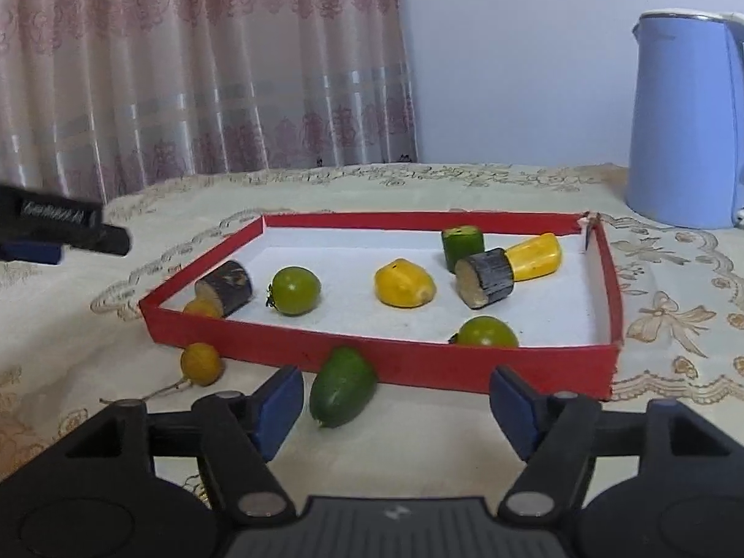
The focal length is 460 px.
**Suppose a calibration error shifted a marker from the blue electric kettle to the green avocado. In which direction is the shift, left or right?
Options: left | right**
left

**Does moving the blue electric kettle to the image centre require decreasing its x-coordinate?
Options: no | yes**
yes

**In standard image coordinates, is the x value of the shallow red tray at (x=585, y=370) greater than half the image width?
Options: no | yes**
yes

